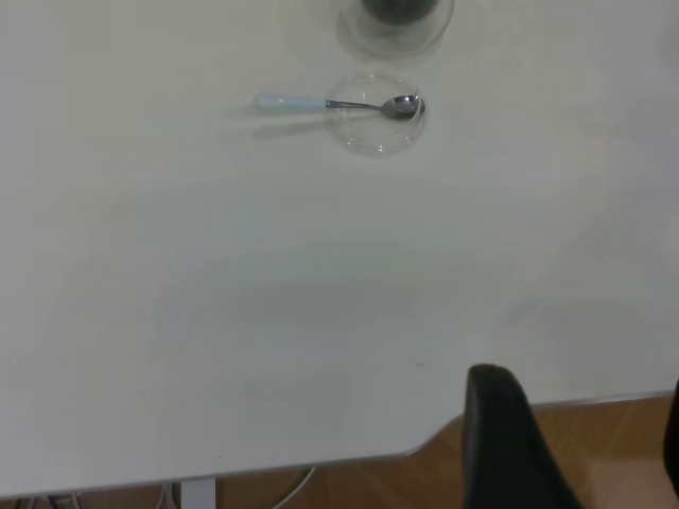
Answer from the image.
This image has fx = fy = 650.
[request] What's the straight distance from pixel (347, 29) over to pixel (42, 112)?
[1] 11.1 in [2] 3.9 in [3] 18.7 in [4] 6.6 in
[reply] [1]
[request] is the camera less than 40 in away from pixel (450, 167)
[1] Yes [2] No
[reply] [1]
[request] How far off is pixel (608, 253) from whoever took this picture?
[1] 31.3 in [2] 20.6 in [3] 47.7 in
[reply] [2]
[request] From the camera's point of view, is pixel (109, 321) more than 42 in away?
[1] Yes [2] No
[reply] [2]
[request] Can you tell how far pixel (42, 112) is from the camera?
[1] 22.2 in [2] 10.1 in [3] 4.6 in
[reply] [1]
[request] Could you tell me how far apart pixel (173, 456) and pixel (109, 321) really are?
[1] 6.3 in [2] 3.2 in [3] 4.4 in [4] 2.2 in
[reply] [3]
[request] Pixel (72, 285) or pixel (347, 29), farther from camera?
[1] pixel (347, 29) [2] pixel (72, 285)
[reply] [1]
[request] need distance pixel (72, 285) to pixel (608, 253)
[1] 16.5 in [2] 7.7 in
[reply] [1]
